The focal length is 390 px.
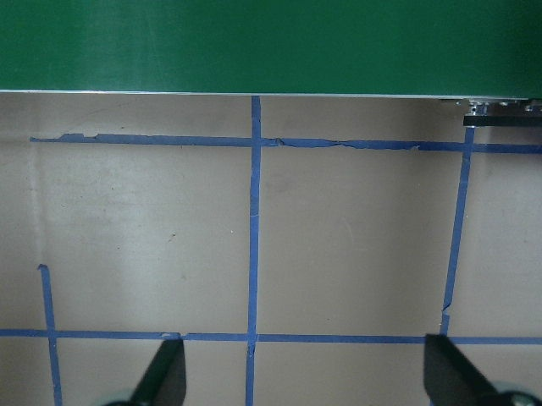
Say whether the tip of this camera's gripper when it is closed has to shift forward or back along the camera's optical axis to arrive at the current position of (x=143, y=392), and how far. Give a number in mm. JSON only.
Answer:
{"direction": "back", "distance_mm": 50}

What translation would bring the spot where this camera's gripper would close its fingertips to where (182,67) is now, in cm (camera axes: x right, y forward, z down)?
(-9.3, 18.5, -17.8)

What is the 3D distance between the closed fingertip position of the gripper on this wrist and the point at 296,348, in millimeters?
346

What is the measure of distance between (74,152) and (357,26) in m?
0.32

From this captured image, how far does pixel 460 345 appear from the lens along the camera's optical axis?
1.589 feet

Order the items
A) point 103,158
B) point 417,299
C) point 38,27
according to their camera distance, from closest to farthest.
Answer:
1. point 38,27
2. point 103,158
3. point 417,299

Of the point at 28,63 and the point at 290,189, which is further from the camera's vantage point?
the point at 290,189

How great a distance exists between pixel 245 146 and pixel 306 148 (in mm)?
68

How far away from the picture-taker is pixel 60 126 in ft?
1.39

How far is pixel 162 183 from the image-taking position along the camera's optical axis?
0.44 m

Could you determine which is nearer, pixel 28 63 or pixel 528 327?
pixel 28 63

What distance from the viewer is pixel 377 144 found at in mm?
431

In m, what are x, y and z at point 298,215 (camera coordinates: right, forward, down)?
(0.026, 0.448, 0.017)

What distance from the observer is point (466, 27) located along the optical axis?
34.3cm

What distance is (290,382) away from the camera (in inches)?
19.39

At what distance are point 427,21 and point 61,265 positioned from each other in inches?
18.23

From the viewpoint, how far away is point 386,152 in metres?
0.43

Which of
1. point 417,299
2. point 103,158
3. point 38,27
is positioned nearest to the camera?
point 38,27

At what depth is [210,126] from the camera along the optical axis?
426 millimetres

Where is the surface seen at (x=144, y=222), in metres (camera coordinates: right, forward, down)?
(-0.150, 0.447, 0.025)

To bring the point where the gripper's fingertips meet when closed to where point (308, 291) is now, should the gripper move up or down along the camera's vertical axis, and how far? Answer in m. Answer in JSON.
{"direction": "down", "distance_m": 0.049}

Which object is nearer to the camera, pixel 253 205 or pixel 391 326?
pixel 253 205

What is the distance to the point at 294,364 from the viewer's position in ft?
1.60

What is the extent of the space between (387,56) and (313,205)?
176 mm

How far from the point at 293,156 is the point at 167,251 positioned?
18.3 centimetres

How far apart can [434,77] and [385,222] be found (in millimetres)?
170

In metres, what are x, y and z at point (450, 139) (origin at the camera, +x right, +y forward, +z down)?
(0.192, 0.432, -0.067)
